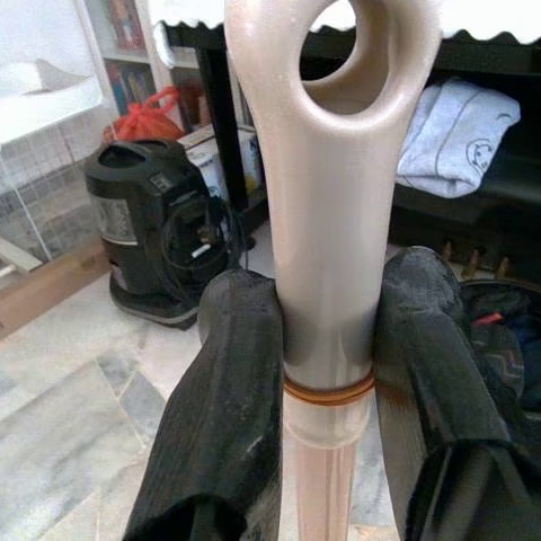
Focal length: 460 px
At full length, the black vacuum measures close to 46.8 cm.
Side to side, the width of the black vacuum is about 31.5 cm.
